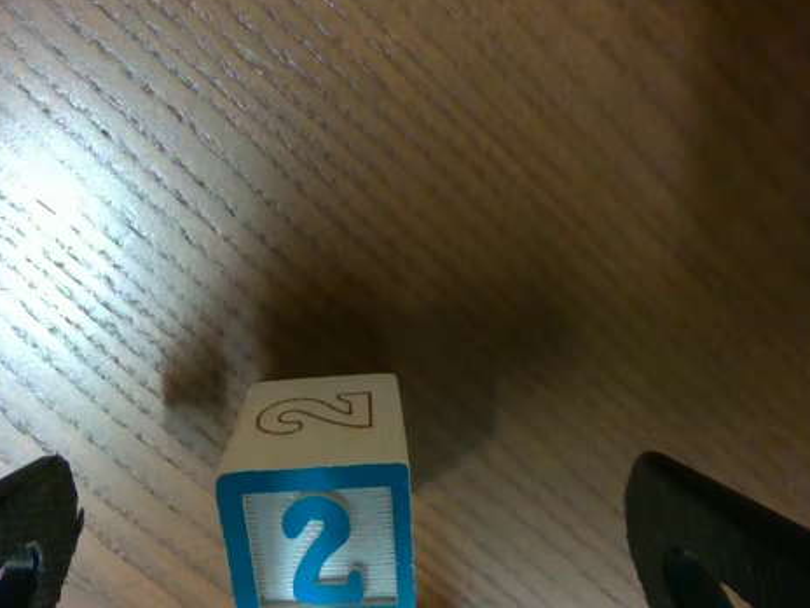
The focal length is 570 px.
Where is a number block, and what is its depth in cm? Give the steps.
Pixel: (311, 476)
Endpoints: (217, 498), (409, 489)
Size in the image = √((409 − 217)² + (498 − 489)²) = 192 px
Real size ≈ 2.9 cm
Distance = focal length × real size / size in the image = 570 × 2.9 / 192 = 8.6 cm
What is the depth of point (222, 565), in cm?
12.7
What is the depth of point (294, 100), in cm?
9.8
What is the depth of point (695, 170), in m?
0.099
